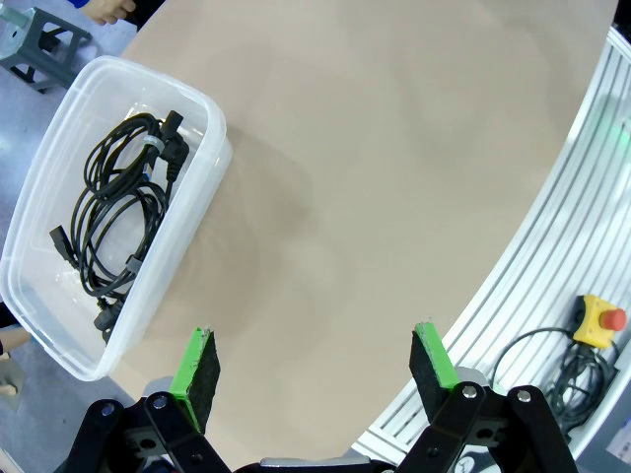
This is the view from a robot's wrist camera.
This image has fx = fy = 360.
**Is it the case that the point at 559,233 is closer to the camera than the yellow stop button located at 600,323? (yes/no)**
no

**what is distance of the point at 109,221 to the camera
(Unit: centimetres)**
roughly 40.9 centimeters

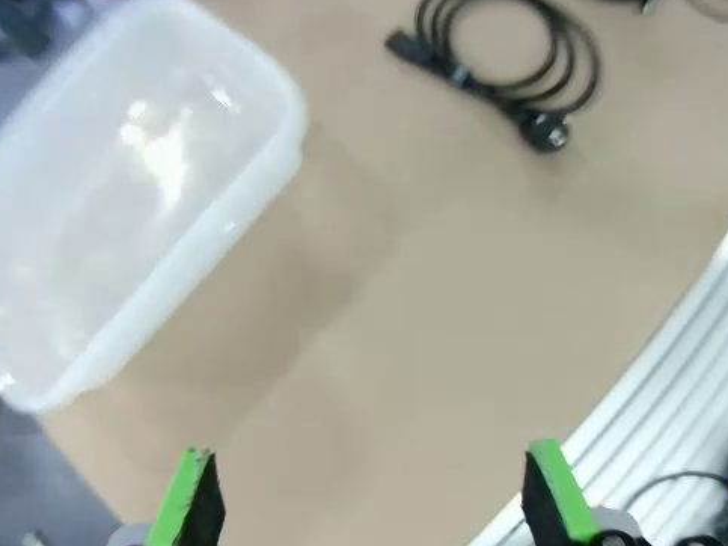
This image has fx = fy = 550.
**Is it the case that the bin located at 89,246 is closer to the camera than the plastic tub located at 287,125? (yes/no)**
no

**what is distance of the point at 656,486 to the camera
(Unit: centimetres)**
roughly 55.5 centimeters

